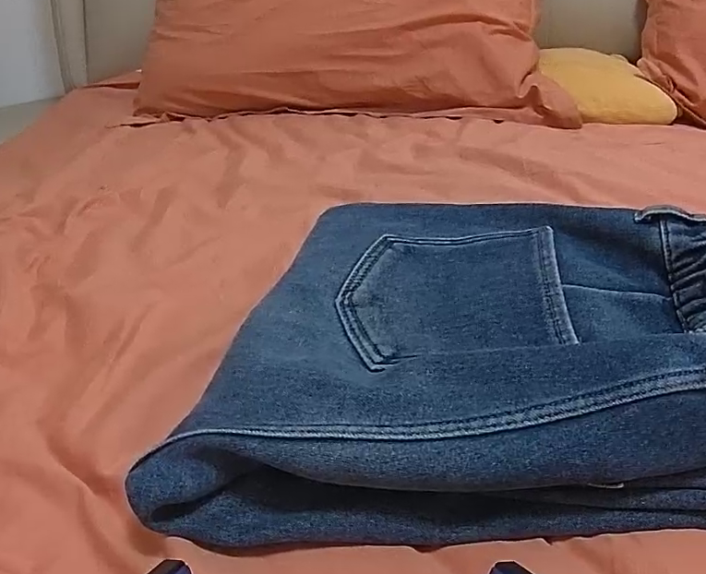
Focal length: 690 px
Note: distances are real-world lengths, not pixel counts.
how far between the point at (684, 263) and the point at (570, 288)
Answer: 75 mm.
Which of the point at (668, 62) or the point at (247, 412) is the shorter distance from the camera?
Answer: The point at (247, 412).
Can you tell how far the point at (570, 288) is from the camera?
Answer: 372 mm.
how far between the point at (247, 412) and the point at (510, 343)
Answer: 137 mm.
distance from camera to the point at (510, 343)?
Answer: 344 mm.
